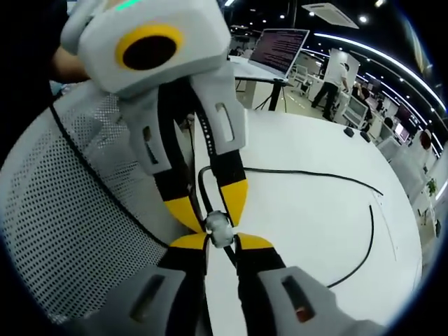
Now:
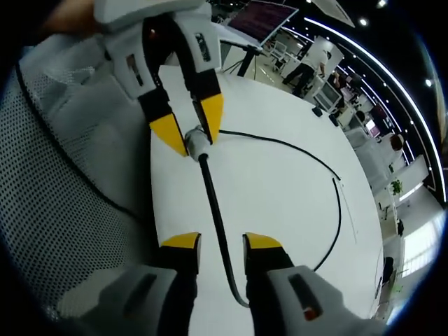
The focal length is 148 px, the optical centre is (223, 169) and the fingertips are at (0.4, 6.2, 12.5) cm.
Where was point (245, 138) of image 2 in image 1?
[279, 174]
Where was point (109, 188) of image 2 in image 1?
[155, 224]
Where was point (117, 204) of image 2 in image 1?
[161, 241]
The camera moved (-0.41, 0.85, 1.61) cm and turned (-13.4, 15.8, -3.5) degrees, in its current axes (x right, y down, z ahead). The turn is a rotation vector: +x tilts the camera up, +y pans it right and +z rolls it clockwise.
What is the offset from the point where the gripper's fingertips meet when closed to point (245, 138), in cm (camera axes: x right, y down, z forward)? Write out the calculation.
Match in image 1: (279, 174)
Lens distortion: small
Corrected for the turn = (279, 174) rotated by (13.4, -15.8, 3.5) degrees = (237, 142)
Parallax in x = 237 - 245 = -8 px, too small to triangulate
Depth: about 32.6 cm
Right of the camera: about 4.8 cm
Down from the camera: about -7.1 cm
From the fingertips = (right, down, depth) - fingertips = (4.8, -7.1, 32.6) - (0.4, 6.2, 12.5) = (4.4, -13.3, 20.1) cm
Between the fingers? no
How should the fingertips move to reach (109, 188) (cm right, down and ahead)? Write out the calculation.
Match in image 1: (155, 224)
Lens distortion: too large to triangulate
Depth: about 13.3 cm
Right of the camera: about -13.3 cm
Down from the camera: about 2.2 cm
From the fingertips = (right, down, depth) - fingertips = (-13.3, 2.2, 13.3) - (0.4, 6.2, 12.5) = (-13.7, -4.0, 0.8) cm
Between the fingers? no
